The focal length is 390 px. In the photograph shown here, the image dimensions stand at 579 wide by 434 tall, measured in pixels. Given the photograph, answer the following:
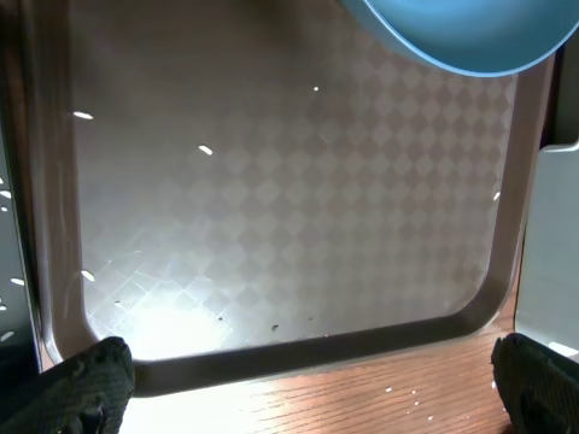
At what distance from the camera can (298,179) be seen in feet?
0.72

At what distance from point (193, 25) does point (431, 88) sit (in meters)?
0.14

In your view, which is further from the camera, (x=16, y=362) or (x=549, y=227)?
(x=549, y=227)

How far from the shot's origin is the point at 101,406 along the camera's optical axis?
88 mm

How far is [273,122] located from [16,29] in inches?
4.51

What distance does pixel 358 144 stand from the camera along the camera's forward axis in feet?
0.76

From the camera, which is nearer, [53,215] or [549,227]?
[53,215]

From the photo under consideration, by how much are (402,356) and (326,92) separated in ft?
0.59

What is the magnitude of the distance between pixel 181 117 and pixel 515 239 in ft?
0.81

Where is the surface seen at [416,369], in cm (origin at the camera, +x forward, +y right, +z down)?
(29.1, 9.6, 11.5)

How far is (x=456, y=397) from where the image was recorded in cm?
31.4

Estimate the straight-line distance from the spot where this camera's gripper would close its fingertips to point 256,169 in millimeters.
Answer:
132

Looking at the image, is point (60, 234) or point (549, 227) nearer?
point (60, 234)

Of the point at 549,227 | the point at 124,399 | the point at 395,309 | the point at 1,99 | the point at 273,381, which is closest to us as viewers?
the point at 124,399

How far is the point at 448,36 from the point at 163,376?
252 millimetres

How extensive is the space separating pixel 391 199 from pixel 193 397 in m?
0.16

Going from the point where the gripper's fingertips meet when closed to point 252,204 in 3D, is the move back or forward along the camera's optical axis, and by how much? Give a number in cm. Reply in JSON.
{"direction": "forward", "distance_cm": 11.9}

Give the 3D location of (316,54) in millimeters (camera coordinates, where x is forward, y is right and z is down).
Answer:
(210, 15, -87)

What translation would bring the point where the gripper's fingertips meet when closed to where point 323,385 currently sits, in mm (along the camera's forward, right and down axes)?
(167, 19, 79)

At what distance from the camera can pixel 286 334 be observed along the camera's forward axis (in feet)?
0.79

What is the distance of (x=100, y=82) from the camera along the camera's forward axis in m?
0.18

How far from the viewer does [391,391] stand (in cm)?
28.5

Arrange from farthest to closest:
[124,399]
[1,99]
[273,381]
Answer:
1. [273,381]
2. [1,99]
3. [124,399]

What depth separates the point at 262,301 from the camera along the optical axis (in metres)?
0.23

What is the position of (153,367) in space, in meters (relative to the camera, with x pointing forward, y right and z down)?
(0.213, -0.072, 0.081)

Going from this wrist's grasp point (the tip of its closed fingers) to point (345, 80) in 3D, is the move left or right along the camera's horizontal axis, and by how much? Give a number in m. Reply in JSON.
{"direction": "right", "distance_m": 0.027}

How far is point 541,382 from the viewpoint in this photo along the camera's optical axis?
72mm
